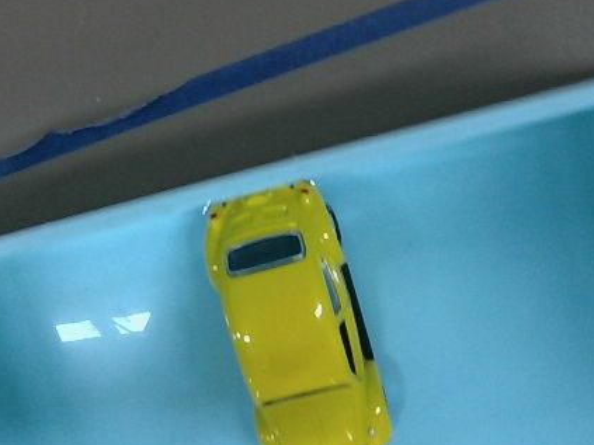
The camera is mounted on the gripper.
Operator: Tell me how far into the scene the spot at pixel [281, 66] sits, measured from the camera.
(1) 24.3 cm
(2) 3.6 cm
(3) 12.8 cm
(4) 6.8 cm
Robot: (1) 24.3 cm
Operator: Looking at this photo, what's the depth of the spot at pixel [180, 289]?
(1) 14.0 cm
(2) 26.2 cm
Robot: (2) 26.2 cm
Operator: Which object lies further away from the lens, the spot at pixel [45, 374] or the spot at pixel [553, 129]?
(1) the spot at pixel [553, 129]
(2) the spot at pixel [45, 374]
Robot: (2) the spot at pixel [45, 374]
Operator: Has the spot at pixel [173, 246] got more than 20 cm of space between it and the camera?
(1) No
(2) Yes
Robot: (2) Yes
